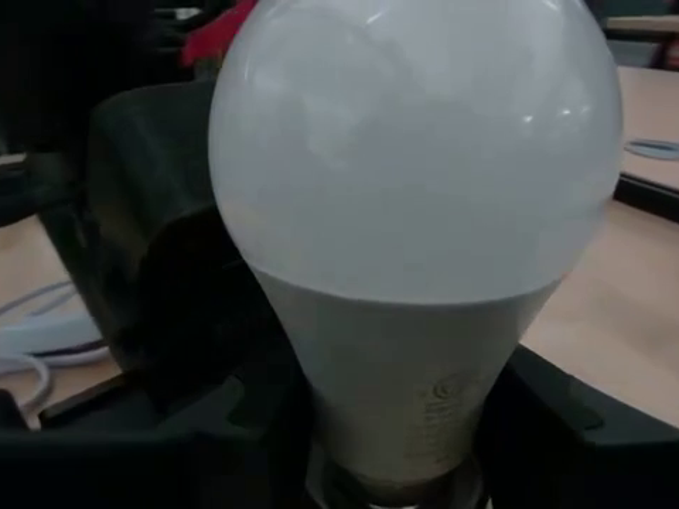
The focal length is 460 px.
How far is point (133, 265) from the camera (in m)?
0.110
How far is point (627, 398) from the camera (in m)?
0.193
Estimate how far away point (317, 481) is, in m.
0.092
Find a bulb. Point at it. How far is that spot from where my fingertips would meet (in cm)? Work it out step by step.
Where the fingertips would meet: pixel (383, 335), depth ≈ 10.9 cm
Bulb: pixel (415, 119), depth ≈ 4.8 cm
Ahead = object depth - fingertip depth = 4.8 - 10.9 = -6.1 cm
Right of the fingertips ≈ -0.3 cm
Down from the fingertips ≈ -3.3 cm
Total distance = sqrt(ahead^2 + right^2 + down^2) = sqrt((-6.1)^2 + (-0.3)^2 + (-3.3)^2) = 6.9 cm
